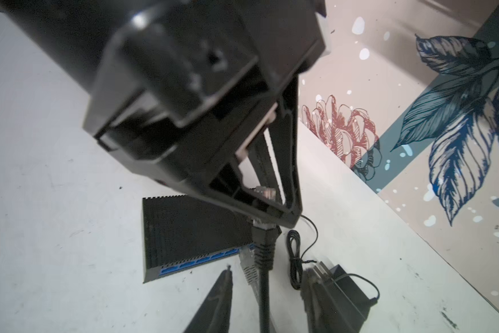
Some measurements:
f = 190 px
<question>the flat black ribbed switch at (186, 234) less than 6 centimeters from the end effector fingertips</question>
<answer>no</answer>
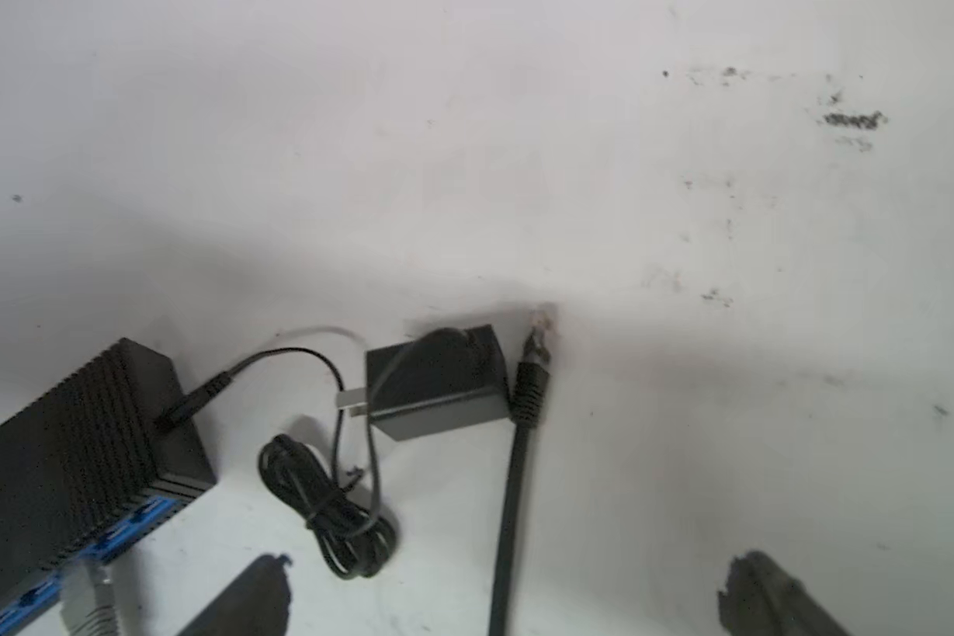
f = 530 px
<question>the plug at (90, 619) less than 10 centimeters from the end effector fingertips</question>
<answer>no</answer>
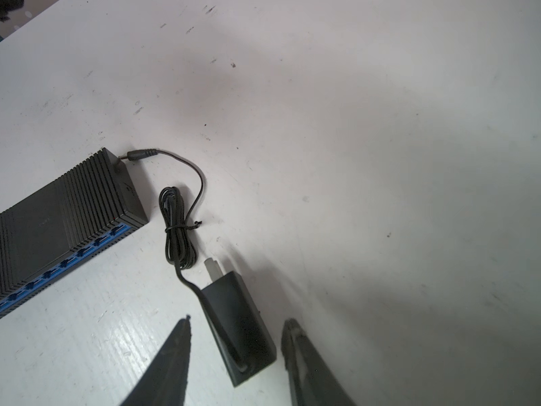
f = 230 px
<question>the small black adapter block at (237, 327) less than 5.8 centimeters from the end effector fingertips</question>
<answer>yes</answer>
